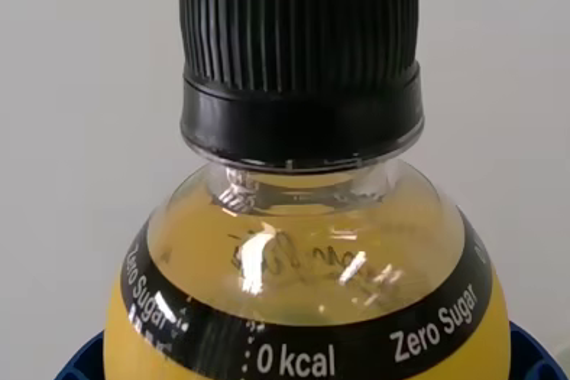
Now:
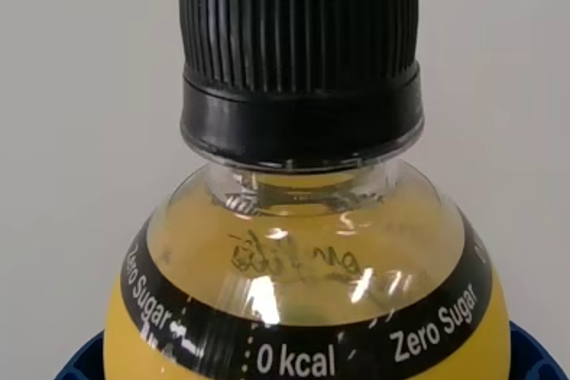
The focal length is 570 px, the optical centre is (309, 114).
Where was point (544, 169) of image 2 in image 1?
out of view
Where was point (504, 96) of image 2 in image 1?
out of view
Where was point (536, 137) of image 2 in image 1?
out of view
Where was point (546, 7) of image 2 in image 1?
out of view
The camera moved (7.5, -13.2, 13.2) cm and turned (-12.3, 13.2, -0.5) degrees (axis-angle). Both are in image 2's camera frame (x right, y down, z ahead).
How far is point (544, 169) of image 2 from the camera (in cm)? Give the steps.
Match in image 1: out of view, so can't triangulate
Depth by eye ≈ 24.4 cm
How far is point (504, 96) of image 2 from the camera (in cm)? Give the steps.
Match in image 1: out of view, so can't triangulate
Depth by eye ≈ 24.0 cm
